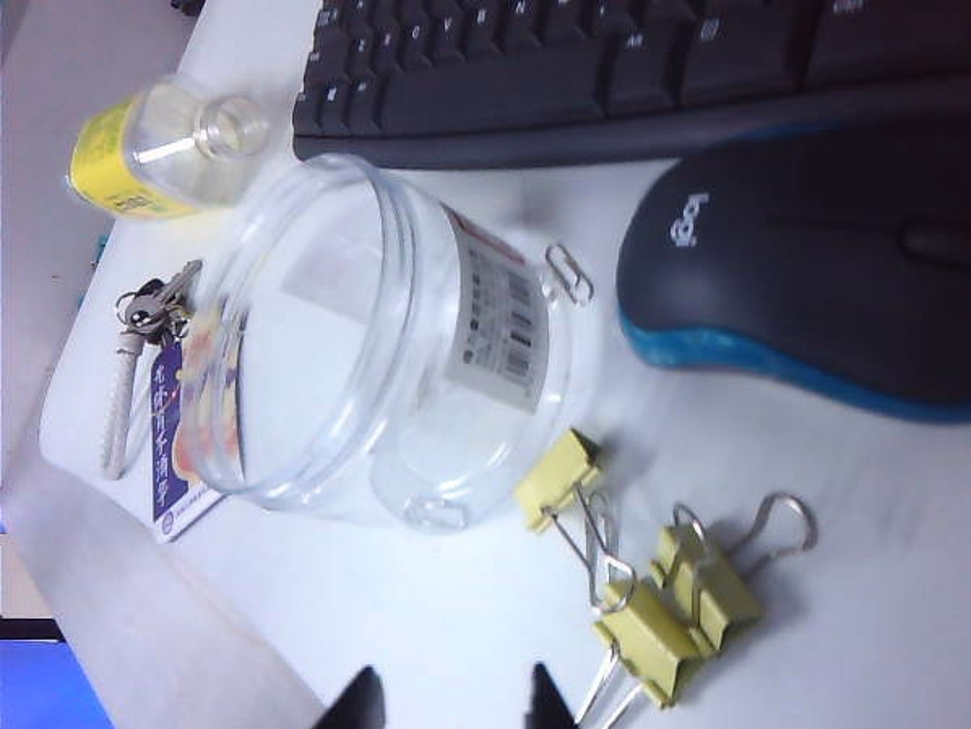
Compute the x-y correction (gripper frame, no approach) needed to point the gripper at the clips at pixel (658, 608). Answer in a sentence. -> It's 3.7 centimetres right and 4.8 centimetres down in the gripper's frame.
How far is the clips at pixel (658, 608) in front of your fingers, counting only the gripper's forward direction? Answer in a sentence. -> For the fingertips to be even with the clips at pixel (658, 608), the arm must advance 5.5 centimetres.
